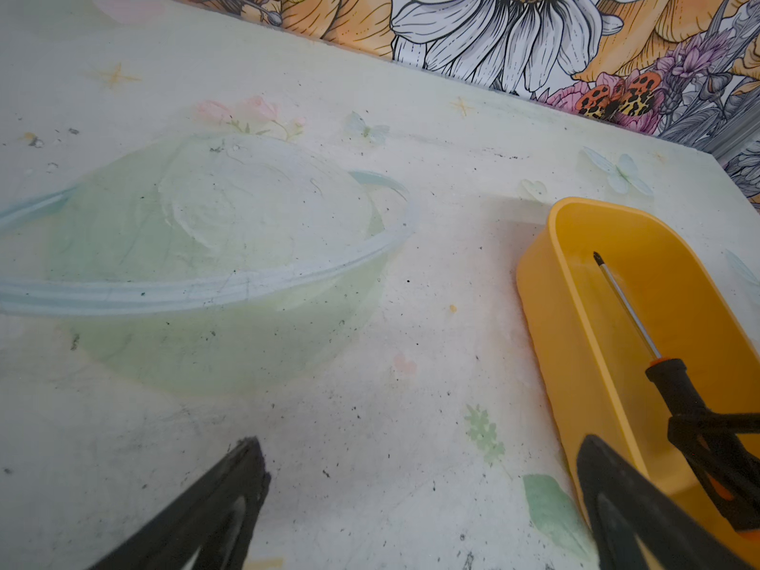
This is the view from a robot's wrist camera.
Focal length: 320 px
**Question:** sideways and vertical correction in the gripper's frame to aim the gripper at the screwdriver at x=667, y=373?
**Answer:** Go 17.2 centimetres right and 7.0 centimetres down.

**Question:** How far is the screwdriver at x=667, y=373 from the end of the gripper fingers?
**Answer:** That's about 21.5 centimetres.

